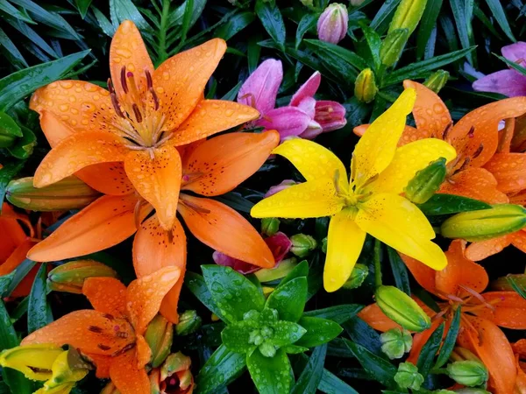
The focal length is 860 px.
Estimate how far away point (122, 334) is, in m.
0.617
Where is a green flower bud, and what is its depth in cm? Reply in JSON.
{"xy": [50, 194], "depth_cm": 60.3}
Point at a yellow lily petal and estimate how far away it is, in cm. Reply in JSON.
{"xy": [381, 139], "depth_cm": 59.9}
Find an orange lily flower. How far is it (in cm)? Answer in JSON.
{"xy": [137, 119], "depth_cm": 61.1}
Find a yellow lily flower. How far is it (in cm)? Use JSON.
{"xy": [363, 193], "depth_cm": 61.8}
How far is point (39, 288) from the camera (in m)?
0.623
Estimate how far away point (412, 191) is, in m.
0.587
